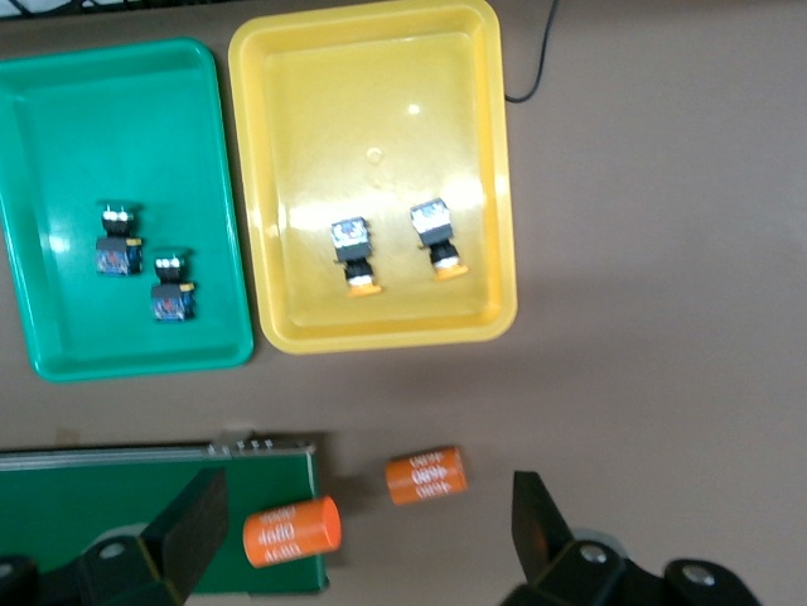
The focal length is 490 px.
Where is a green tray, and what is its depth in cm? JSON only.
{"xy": [119, 123], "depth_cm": 51.7}
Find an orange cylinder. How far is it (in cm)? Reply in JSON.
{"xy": [430, 474], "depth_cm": 51.8}
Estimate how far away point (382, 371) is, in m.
0.54
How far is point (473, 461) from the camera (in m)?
0.55
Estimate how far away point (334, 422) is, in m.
0.55
